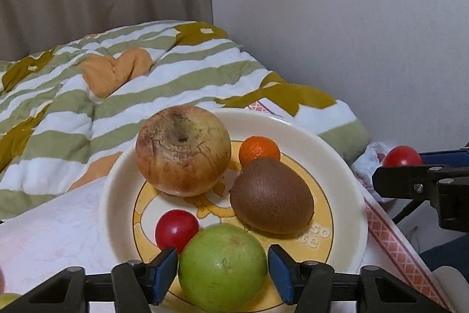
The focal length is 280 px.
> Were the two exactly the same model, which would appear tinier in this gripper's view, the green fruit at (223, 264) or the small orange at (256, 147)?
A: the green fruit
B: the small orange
B
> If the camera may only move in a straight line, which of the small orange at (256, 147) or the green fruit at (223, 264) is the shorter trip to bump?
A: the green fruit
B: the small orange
A
